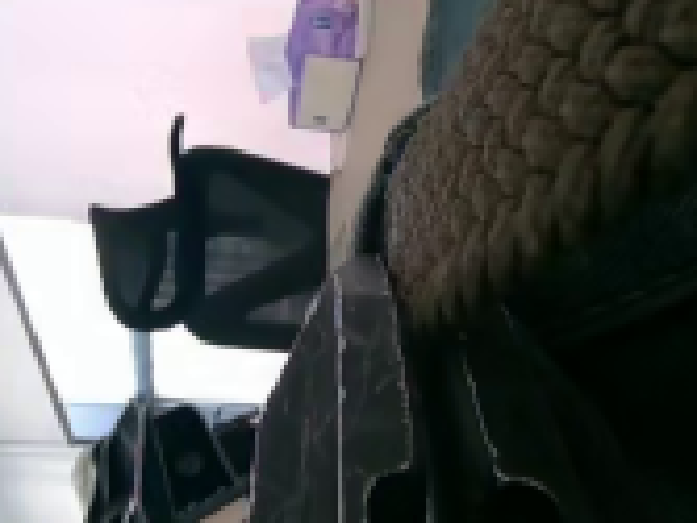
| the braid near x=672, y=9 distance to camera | 59 mm |
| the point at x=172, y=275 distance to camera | 1183 mm |
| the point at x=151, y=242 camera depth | 1122 mm |
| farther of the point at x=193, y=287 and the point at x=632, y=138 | The point at x=193, y=287 |
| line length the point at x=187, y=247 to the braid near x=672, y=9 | 1131 mm |
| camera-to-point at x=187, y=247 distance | 1150 mm |
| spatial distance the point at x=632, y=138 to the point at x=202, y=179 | 1021 mm |
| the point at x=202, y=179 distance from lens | 1045 mm |
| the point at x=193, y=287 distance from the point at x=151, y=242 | 127 mm |
